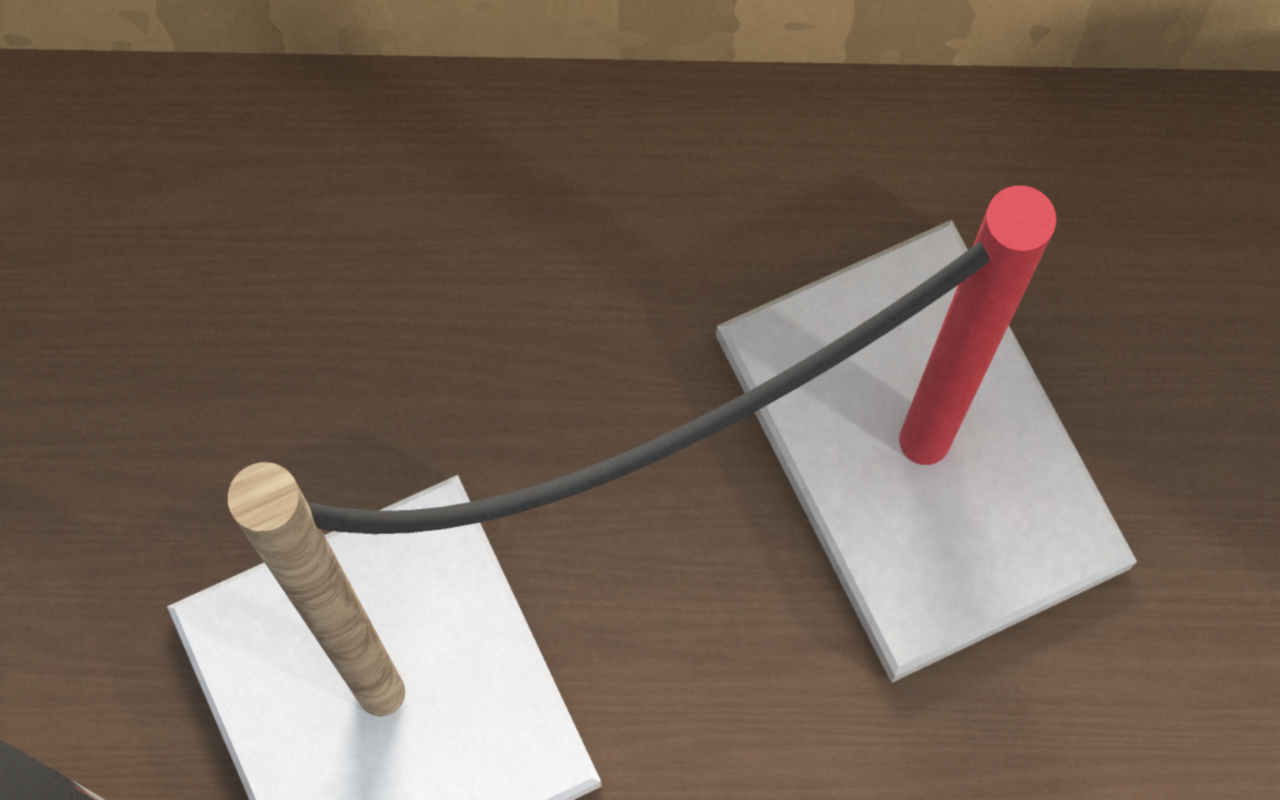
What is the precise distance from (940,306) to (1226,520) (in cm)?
11.2

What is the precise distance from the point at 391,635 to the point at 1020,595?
192mm

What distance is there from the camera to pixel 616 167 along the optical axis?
79.7 cm

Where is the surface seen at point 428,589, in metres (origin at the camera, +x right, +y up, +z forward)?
(-0.065, -0.058, 0.741)

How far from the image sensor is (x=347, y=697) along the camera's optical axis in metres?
0.732

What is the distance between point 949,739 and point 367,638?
0.204 meters

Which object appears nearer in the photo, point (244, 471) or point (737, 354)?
point (244, 471)

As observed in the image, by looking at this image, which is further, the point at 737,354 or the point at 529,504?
the point at 737,354

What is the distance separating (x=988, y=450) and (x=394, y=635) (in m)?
0.192

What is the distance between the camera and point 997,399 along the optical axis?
75.9cm

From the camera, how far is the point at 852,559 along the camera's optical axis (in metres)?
0.744

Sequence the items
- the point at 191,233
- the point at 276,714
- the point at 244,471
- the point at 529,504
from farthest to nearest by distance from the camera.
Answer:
the point at 191,233, the point at 276,714, the point at 529,504, the point at 244,471

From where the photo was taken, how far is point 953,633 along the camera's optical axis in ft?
2.421

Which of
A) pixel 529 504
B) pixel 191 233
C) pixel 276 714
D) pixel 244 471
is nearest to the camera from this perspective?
pixel 244 471

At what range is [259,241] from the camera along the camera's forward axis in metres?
0.789

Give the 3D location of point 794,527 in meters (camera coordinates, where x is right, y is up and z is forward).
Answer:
(0.049, -0.040, 0.763)

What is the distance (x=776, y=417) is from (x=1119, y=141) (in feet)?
0.501

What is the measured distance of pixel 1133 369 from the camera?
30.61 inches

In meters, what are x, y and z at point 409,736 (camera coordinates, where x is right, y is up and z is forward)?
(-0.069, -0.101, 0.729)

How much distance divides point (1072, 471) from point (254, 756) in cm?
26.5

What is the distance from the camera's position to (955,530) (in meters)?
0.747

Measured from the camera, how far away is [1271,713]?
0.746 m

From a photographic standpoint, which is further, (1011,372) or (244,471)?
(1011,372)
